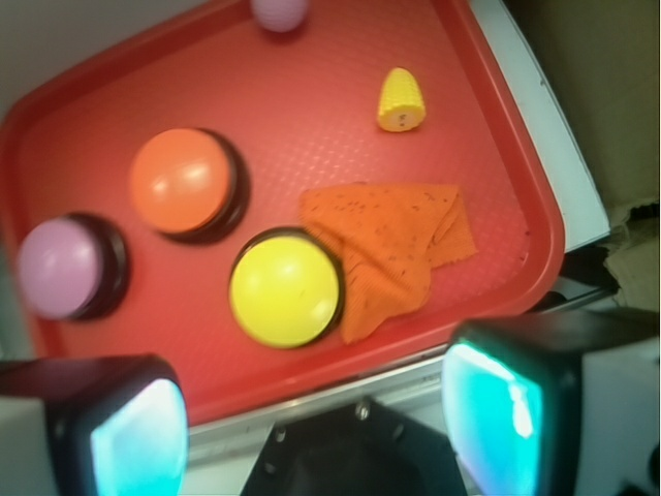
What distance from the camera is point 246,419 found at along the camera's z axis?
0.820 ft

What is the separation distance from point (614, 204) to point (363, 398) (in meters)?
0.23

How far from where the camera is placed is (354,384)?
0.24 metres

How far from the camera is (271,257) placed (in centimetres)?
21.8

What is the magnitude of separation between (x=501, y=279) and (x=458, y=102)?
0.445 feet

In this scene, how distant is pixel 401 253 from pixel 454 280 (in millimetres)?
63

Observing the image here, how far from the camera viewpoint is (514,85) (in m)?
0.25

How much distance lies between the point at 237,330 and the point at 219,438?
0.274ft

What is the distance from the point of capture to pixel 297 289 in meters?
0.21

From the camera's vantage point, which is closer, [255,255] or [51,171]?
[255,255]

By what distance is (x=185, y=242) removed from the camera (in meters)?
0.26

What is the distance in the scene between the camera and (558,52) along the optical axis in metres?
0.24

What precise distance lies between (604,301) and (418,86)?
0.21 meters

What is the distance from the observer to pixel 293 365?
0.25 meters

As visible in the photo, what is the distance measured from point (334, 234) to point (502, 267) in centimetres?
12.8

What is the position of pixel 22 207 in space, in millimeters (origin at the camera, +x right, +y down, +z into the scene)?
(-253, -40, 276)

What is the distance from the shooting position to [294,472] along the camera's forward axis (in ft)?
0.72

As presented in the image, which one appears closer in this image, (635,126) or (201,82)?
(635,126)

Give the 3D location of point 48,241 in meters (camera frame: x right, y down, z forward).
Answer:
(-0.196, -0.009, 0.238)

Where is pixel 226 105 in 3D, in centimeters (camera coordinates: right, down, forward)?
(-6.9, -11.6, 26.4)
